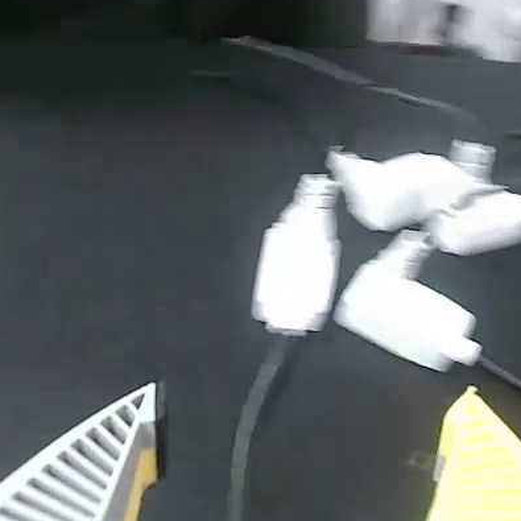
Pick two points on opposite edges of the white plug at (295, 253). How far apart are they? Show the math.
True size ≈ 3.7 cm
Edges: (261, 248), (338, 260)
Size in the image = √((338 - 261)² + (260 - 248)²) = 78 px
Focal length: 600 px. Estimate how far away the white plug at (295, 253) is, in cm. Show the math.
Depth = focal length · true size / size in the image = 600 · 3.7 / 78 = 28.5 cm
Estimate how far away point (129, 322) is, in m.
0.27
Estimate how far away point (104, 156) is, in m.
0.33
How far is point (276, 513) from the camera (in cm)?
22.6
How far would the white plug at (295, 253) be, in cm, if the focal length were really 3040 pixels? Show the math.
Depth = focal length · true size / size in the image = 3040 · 3.7 / 78 = 144.2 cm
